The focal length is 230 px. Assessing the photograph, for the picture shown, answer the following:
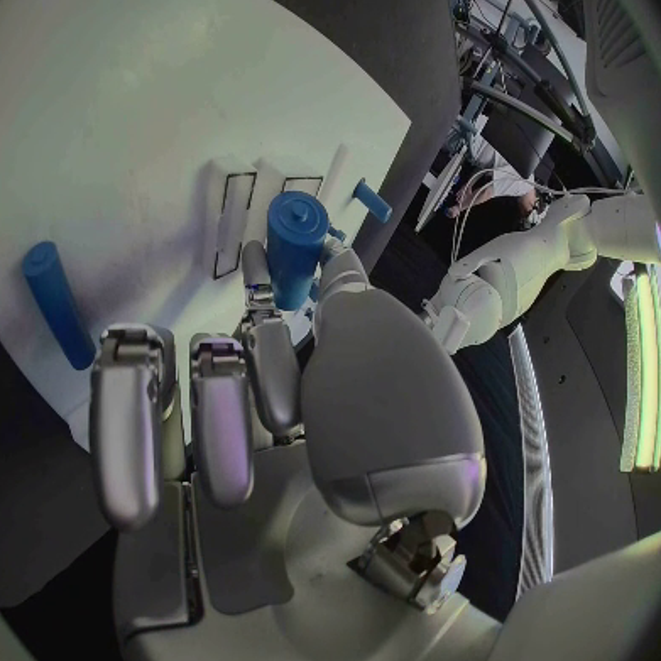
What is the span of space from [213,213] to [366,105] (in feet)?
0.48

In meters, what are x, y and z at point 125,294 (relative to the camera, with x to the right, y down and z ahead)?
(-0.101, -0.013, 0.084)

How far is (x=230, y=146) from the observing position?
0.09 m

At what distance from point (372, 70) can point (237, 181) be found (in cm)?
13.7

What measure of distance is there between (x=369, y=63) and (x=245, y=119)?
0.11 meters

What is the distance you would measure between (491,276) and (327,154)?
309 millimetres

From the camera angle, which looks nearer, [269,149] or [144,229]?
[144,229]

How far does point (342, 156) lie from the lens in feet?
0.56

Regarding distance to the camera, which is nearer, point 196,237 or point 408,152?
point 196,237

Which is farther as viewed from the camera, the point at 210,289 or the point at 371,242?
the point at 371,242

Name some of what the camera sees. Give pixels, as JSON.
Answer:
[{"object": "blue peg", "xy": [61, 303]}, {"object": "short blue cylinder", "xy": [296, 244]}]

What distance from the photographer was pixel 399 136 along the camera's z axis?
9.62 inches

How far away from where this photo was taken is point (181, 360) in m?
0.16

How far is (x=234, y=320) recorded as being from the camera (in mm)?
194

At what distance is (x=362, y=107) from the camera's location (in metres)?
0.15

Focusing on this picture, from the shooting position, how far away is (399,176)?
1.161ft

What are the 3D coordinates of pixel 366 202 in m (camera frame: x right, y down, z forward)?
(0.038, -0.106, 0.220)

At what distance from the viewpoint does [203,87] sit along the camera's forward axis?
59 millimetres
